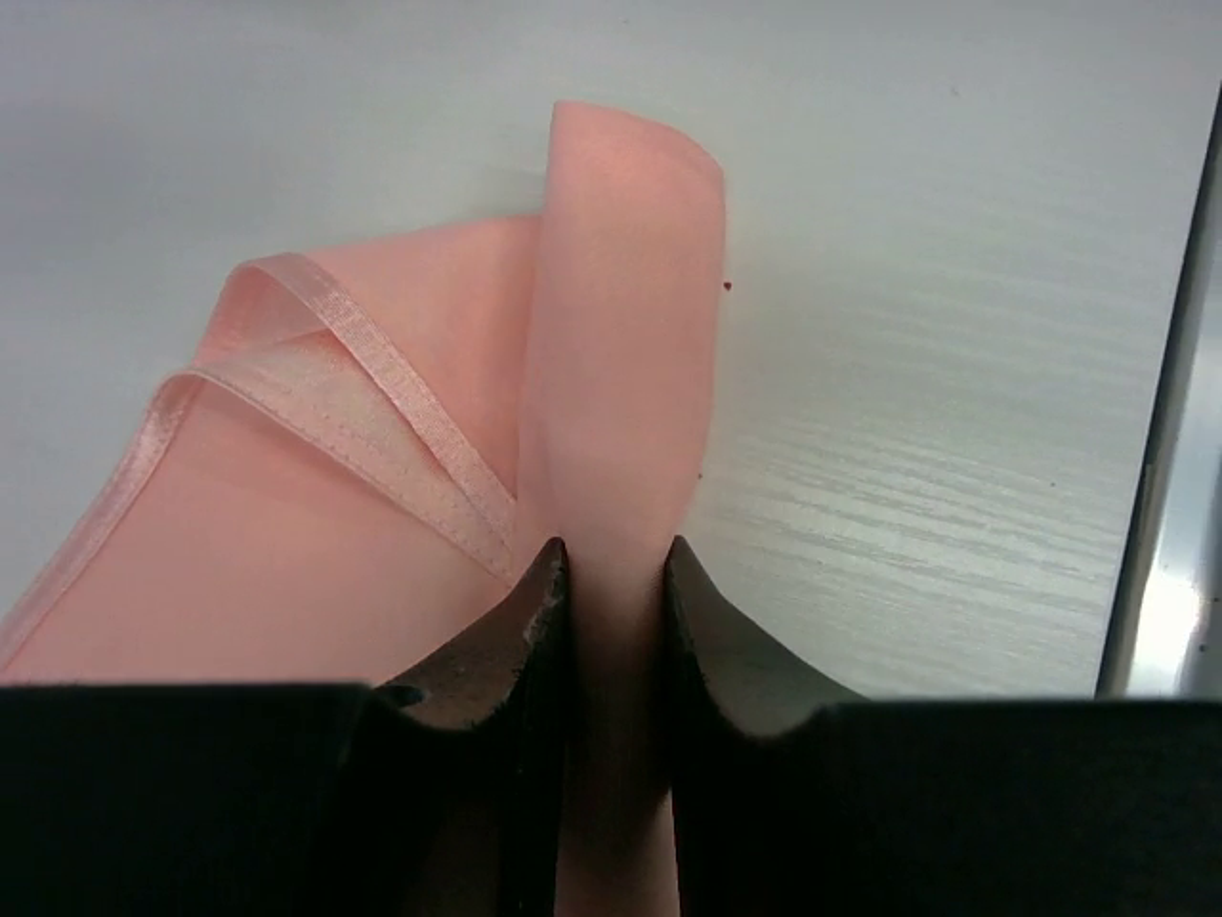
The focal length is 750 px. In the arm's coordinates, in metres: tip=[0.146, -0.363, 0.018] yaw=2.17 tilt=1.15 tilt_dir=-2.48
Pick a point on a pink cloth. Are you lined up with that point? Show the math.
Pink cloth: at (401, 409)
Going straight down, the gripper lands at: (613, 555)
Error right in the image ≈ -0.050 m
Error up in the image ≈ 0.035 m
Image right, in the arm's axes = (cos(yaw), sin(yaw)) = (cos(2.17), sin(2.17)) = (-0.564, 0.826)
Image up, in the arm's axes = (-sin(yaw), cos(yaw)) = (-0.826, -0.564)
Move = error right × image right + error up × image up = -0.050 × (-0.564, 0.826) + 0.035 × (-0.826, -0.564) = (-0.001, -0.061) m
New position = tip + move = (0.146, -0.363) + (-0.001, -0.061) = (0.145, -0.424) m
Length of the move = √((-0.001)² + (-0.061)²) = 0.061 m
Lined up (within 0.02 m)? 0.061 ≥ 0.02, so no
